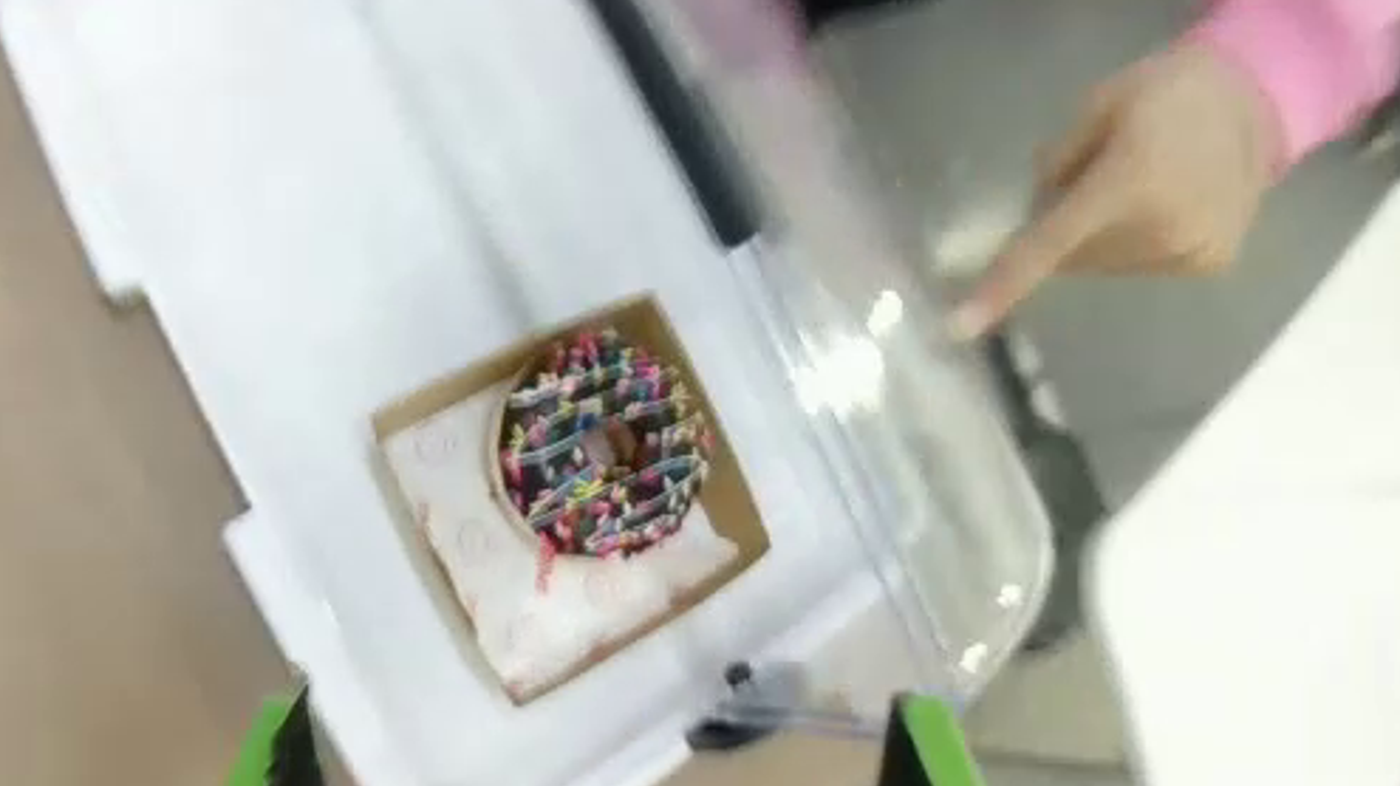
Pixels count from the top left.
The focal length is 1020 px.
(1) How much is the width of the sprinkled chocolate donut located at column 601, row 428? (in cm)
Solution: 8.9
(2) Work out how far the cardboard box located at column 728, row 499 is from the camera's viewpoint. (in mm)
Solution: 453
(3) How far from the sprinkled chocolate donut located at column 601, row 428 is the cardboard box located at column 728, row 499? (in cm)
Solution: 7.1
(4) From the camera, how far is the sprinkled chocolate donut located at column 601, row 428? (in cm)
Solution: 42.5
